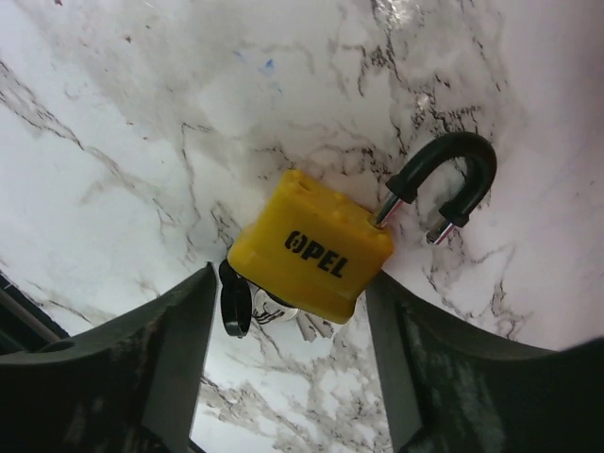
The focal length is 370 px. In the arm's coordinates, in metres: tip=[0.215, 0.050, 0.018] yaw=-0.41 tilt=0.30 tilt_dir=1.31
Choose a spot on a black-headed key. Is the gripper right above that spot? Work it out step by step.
Black-headed key: pixel (235, 300)
Going straight down, the gripper lands at: (291, 263)
Error right in the picture ≈ -0.021 m
Error up in the picture ≈ -0.008 m
Picture right, in the arm's axes = (cos(yaw), sin(yaw)) = (cos(-0.41), sin(-0.41)) = (0.917, -0.399)
Picture up, in the arm's axes = (-sin(yaw), cos(yaw)) = (0.399, 0.917)
Move = error right × picture right + error up × picture up = -0.021 × (0.917, -0.399) + (-0.008) × (0.399, 0.917) = (-0.022, 0.001) m
Goal = tip + move = (0.215, 0.050) + (-0.022, 0.001) = (0.193, 0.051) m
Distance to move = √((-0.022)² + 0.001²) = 0.022 m
Lined up (within 0.02 m)? 0.022 ≥ 0.02, so no
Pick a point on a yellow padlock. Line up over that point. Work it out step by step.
Yellow padlock: pixel (308, 249)
Going straight down, the gripper lands at: (291, 263)
Error right in the picture ≈ 0.009 m
Error up in the picture ≈ 0.026 m
Picture right, in the arm's axes = (cos(yaw), sin(yaw)) = (cos(-0.41), sin(-0.41)) = (0.917, -0.399)
Picture up, in the arm's axes = (-sin(yaw), cos(yaw)) = (0.399, 0.917)
Move = error right × picture right + error up × picture up = 0.009 × (0.917, -0.399) + 0.026 × (0.399, 0.917) = (0.019, 0.020) m
Goal = tip + move = (0.215, 0.050) + (0.019, 0.020) = (0.234, 0.070) m
Distance to move = √(0.019² + 0.020²) = 0.028 m
Lined up before moving (within 0.02 m)? 0.028 ≥ 0.02, so no
